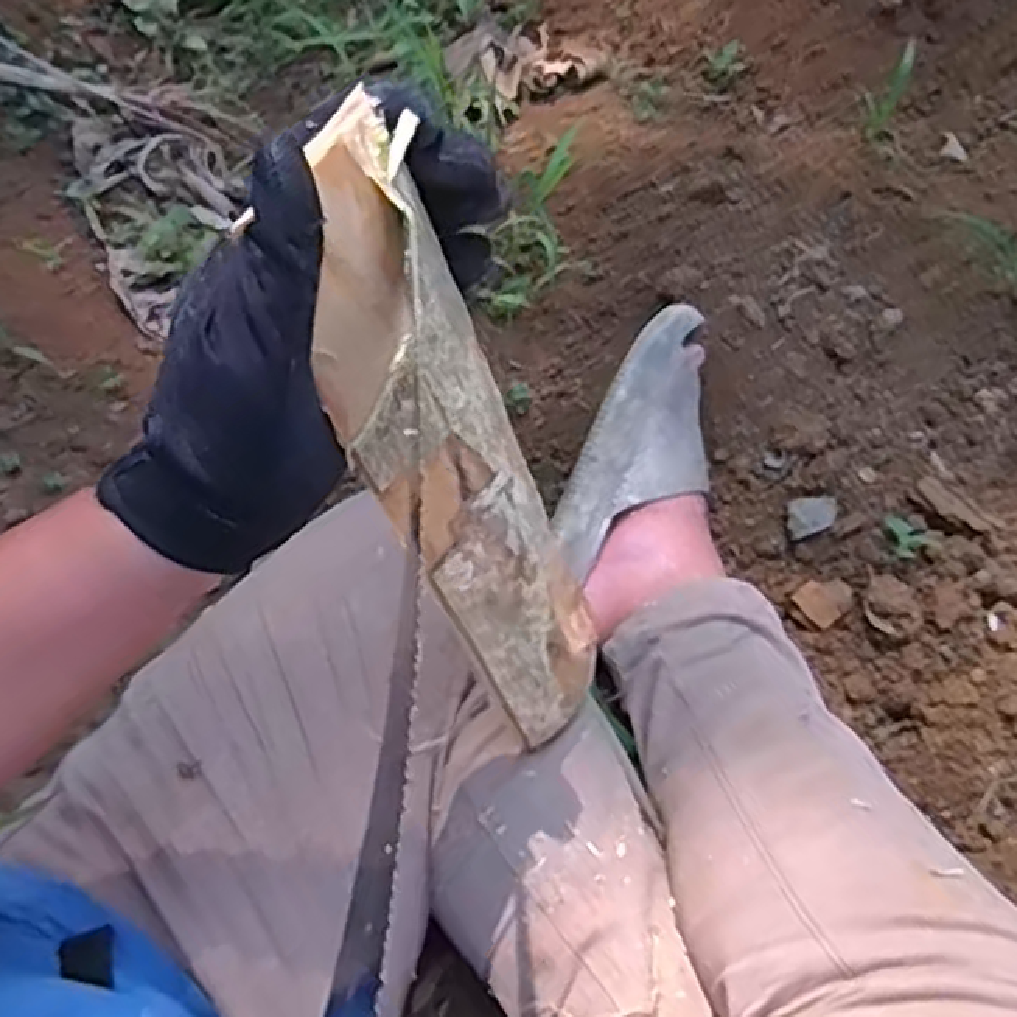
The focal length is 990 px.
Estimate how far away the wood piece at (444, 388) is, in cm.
46.3
